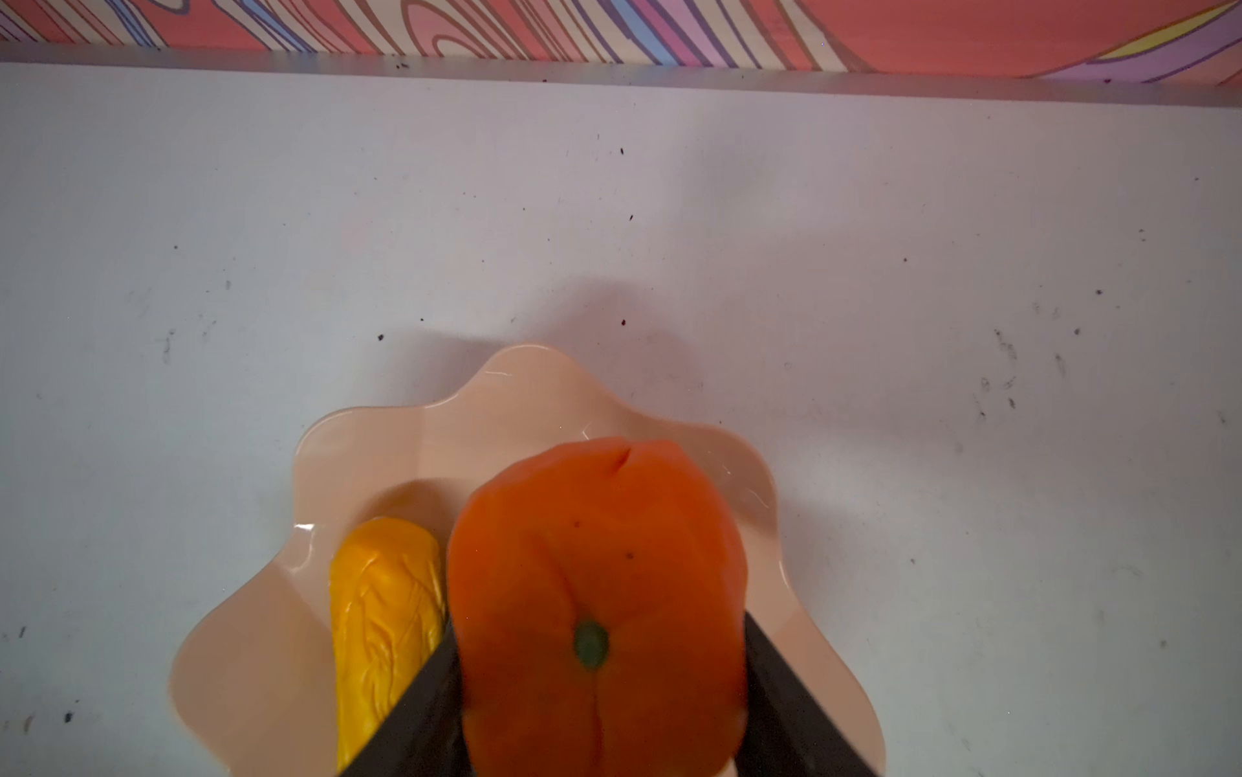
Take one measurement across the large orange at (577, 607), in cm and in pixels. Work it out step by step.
Actual size: about 4.8 cm
Edges: (449, 607), (743, 607)
Size in pixels = 743 - 449 = 294 px
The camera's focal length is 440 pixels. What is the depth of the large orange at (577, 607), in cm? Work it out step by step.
Distance = focal length * actual size / size in pixels = 440 * 4.8 / 294 = 7.2 cm
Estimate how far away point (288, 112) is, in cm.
31.9
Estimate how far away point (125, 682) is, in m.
0.233
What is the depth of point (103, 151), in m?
0.327
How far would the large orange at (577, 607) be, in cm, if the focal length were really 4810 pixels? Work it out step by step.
Distance = focal length * actual size / size in pixels = 4810 * 4.8 / 294 = 78.5 cm
